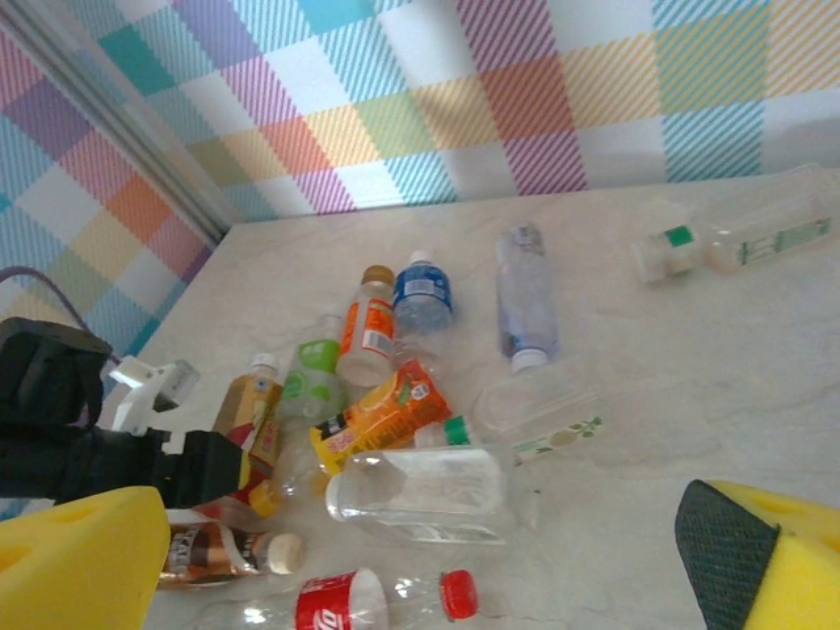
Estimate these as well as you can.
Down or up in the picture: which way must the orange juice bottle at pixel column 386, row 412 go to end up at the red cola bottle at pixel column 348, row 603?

down

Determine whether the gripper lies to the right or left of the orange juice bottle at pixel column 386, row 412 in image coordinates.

right

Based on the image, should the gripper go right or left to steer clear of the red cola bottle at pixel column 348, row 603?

right

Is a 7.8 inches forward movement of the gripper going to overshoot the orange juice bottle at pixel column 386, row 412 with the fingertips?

no

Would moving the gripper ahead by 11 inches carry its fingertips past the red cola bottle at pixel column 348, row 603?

yes

